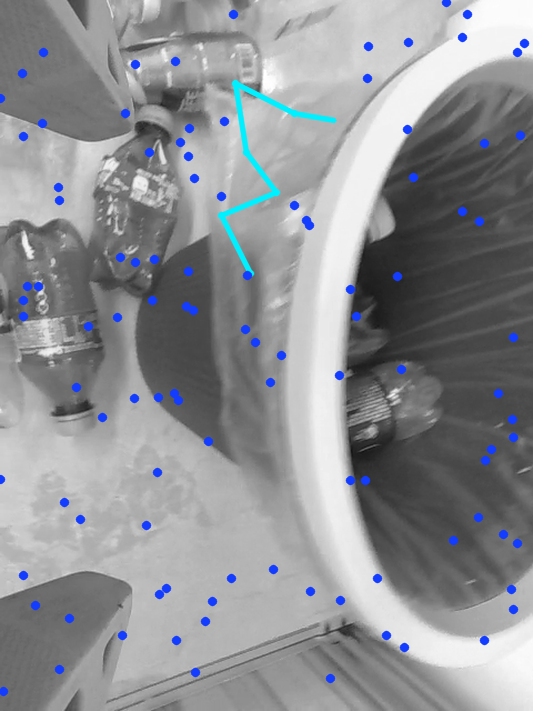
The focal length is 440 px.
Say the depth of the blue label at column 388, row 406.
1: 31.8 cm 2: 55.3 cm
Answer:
1: 31.8 cm
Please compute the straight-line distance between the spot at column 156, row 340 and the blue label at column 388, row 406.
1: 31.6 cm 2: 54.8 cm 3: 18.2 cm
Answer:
3: 18.2 cm
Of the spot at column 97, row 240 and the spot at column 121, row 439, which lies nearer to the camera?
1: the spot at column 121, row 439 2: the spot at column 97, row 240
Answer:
2: the spot at column 97, row 240
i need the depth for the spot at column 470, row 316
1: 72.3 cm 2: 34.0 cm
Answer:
2: 34.0 cm
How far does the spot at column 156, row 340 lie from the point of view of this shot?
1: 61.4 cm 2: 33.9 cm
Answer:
2: 33.9 cm
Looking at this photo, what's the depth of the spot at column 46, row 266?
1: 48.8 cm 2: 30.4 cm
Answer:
2: 30.4 cm
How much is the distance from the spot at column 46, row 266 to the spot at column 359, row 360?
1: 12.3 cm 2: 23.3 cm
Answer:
2: 23.3 cm
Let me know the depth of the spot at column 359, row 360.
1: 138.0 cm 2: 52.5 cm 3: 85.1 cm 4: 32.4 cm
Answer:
4: 32.4 cm
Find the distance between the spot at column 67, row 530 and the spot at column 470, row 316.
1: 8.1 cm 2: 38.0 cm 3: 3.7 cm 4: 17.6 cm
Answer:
2: 38.0 cm
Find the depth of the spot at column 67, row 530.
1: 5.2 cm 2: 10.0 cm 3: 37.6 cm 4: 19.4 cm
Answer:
3: 37.6 cm
